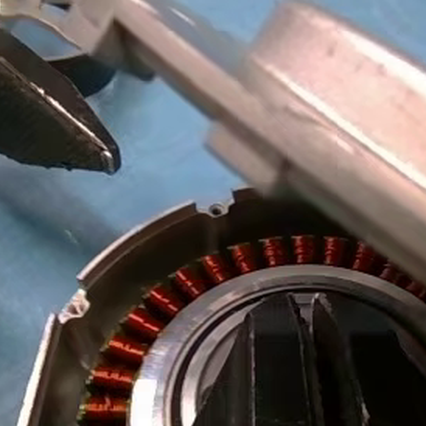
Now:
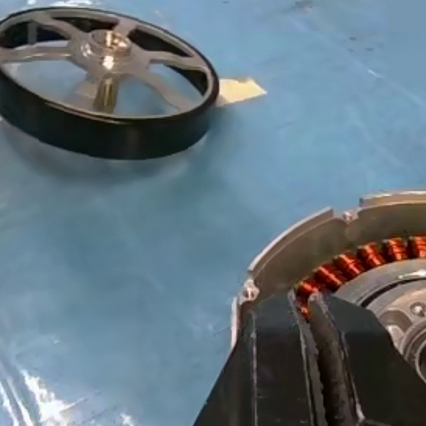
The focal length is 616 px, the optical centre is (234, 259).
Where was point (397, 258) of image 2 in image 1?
moved
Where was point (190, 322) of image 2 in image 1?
hidden
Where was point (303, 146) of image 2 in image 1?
hidden
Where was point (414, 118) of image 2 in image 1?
hidden
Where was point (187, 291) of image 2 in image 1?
hidden
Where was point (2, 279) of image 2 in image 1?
out of view
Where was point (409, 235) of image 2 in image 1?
moved
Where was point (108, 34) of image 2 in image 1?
out of view
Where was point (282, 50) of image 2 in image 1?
out of view
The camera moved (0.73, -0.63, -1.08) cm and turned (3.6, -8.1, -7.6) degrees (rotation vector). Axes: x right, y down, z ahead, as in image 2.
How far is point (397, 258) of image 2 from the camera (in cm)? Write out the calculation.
Match in image 1: it moved, so can't triangulate
Depth by eye ≈ 14.5 cm
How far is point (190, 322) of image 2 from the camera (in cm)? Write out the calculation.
Match in image 1: hidden, so can't triangulate
Depth by eye ≈ 16.8 cm
